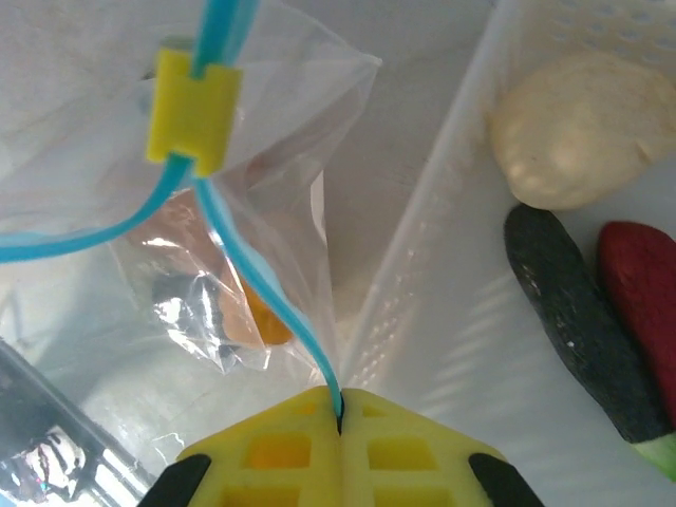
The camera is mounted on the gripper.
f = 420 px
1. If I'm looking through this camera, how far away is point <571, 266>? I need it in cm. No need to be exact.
21 centimeters
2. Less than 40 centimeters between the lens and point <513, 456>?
yes
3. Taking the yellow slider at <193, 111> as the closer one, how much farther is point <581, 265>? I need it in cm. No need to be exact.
16 centimeters
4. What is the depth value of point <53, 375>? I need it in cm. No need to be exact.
42 centimeters
